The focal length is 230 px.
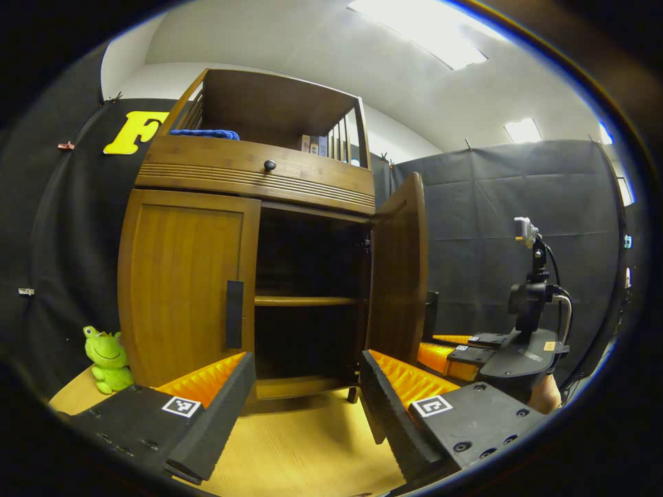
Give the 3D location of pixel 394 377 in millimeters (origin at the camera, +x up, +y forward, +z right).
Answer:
(-82, 103, 38)

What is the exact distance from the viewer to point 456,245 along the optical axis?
44.14 inches

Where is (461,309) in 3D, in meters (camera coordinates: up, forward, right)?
(-0.371, 1.022, 0.723)

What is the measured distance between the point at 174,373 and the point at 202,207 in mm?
402

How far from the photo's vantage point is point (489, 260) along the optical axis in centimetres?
96.7

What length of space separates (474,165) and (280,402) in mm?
1638

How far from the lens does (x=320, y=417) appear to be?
1.498 feet

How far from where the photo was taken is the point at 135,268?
28.8 cm

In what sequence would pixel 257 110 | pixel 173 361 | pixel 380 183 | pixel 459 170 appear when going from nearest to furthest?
1. pixel 173 361
2. pixel 257 110
3. pixel 459 170
4. pixel 380 183

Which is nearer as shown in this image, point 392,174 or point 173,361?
point 173,361

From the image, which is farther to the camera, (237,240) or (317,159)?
(317,159)

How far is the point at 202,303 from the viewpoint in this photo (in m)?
0.351

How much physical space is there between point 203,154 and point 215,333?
1.383 ft

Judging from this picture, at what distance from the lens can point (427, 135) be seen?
7.847 ft

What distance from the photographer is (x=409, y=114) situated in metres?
2.048

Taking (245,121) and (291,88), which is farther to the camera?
(245,121)

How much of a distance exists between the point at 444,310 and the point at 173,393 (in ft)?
4.240

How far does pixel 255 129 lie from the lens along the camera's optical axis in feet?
2.660

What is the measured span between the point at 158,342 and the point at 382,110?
285.9cm

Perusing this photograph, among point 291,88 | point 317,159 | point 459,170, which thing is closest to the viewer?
point 317,159

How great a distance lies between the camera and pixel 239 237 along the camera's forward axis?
396 mm

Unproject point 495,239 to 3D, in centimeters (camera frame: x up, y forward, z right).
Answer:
(5.8, 96.1, 89.8)

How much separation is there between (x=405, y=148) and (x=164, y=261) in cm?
246.1
